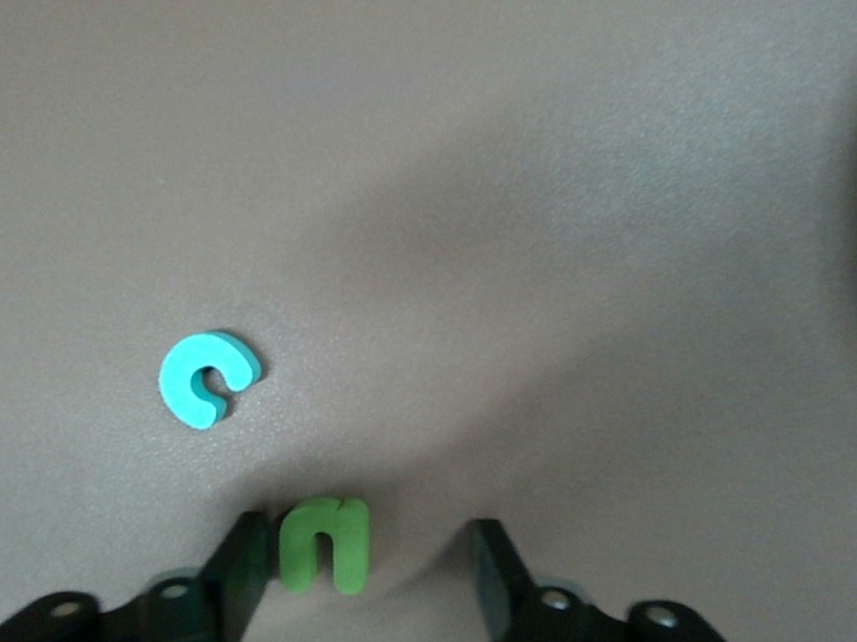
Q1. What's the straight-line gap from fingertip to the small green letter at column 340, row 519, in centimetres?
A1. 2.8 centimetres

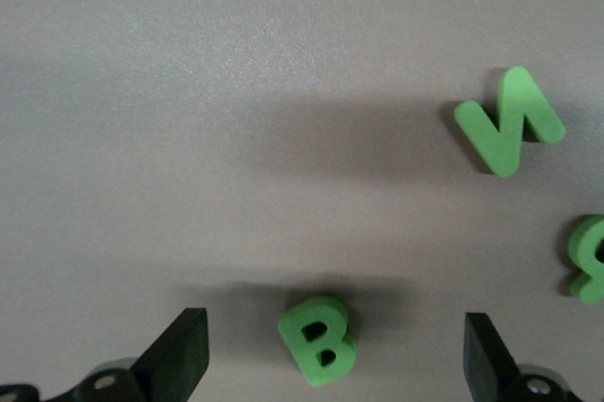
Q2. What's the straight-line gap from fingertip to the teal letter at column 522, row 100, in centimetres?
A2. 10.9 centimetres

